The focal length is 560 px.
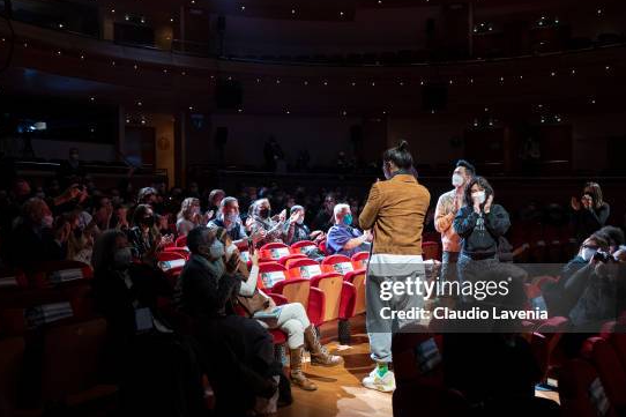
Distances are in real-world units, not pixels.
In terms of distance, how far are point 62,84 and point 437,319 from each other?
39.0 feet

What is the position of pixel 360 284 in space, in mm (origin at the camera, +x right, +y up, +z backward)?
(406, -647, -4782)

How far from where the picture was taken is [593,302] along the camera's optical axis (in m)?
3.36

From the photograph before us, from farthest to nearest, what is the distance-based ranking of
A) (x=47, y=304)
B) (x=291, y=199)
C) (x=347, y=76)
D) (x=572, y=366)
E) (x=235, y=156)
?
(x=235, y=156), (x=347, y=76), (x=291, y=199), (x=47, y=304), (x=572, y=366)

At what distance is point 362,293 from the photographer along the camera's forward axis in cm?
480

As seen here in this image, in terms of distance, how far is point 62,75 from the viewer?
1184cm

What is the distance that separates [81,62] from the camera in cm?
1211

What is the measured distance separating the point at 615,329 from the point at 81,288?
312 cm

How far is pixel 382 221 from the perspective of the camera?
3.47 m

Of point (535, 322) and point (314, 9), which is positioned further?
point (314, 9)

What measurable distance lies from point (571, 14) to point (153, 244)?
1391 centimetres

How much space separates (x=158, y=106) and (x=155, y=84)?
77.2 inches

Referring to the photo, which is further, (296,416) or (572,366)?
(296,416)

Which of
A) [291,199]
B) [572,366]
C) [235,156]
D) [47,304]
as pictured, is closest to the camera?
[572,366]

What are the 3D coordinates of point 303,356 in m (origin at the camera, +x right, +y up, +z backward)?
(-0.07, -1.10, -4.19)

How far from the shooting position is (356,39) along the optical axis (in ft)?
55.0

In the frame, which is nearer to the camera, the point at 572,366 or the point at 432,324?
the point at 572,366

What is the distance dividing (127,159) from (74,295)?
14063mm

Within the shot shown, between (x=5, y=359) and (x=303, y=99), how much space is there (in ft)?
43.7

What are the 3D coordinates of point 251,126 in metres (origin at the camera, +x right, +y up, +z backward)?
(-1.88, 2.49, -17.13)

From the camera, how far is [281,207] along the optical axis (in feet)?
34.8

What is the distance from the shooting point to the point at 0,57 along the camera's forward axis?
425 inches

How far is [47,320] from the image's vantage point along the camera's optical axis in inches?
124
